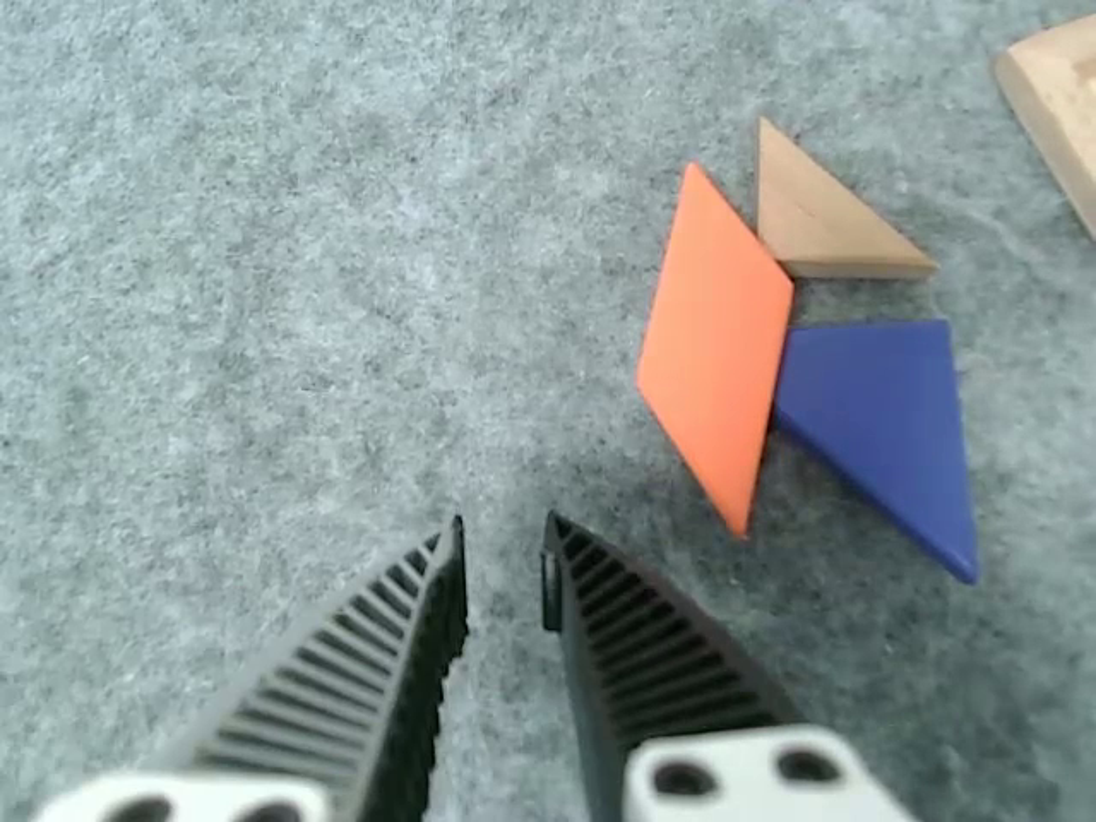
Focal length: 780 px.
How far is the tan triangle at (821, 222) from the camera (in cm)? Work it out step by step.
True size ≈ 1.9 cm
Endpoints: (784, 266), (849, 191)
Apparent size = √((849 − 784)² + (266 − 191)²) = 99 px
Distance = focal length × true size / apparent size = 780 × 1.9 / 99 = 15.0 cm
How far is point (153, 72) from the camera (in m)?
0.21
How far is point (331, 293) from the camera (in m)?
0.17
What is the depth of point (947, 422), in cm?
13.8
